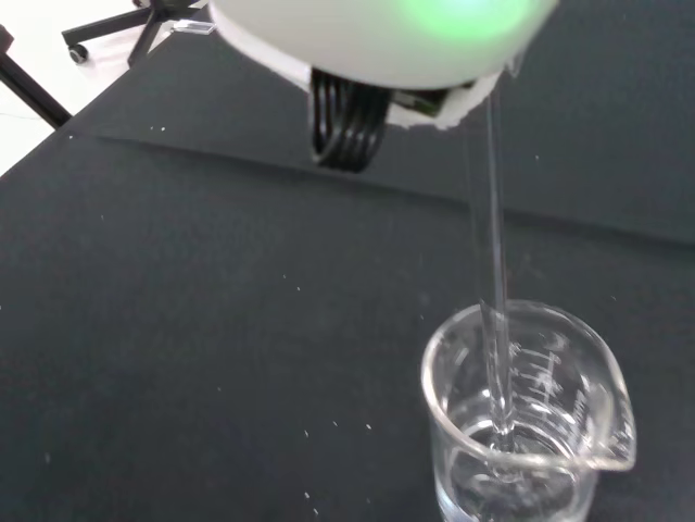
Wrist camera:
**Please compute the straight-line distance between the spot at 263,228 and the rod at 495,282. Give it in inches. Answer in a sentence.**
The estimated distance from the rod at 495,282 to the spot at 263,228 is 6.2 inches.

**What's the depth of the spot at 531,314 in this frame, in inches? Answer in a sentence.**
In camera coordinates, the spot at 531,314 has a depth of 10.0 inches.

**Looking at this photo, what's the depth of the rod at 495,282, in inches? Answer in a sentence.**
The rod at 495,282 sits 15.1 inches from the camera.

**How far is the spot at 508,95 beyond the spot at 299,338 as seen from the camera, in inches? Answer in a sentence.**
How much farther the spot at 508,95 is than the spot at 299,338 from the camera: 5.5 inches.

**Estimate the real-world distance between the spot at 299,338 and the spot at 630,218. Give it in inches. Answer in a sentence.**
Measured in 3D, the distance from the spot at 299,338 to the spot at 630,218 is 8.4 inches.

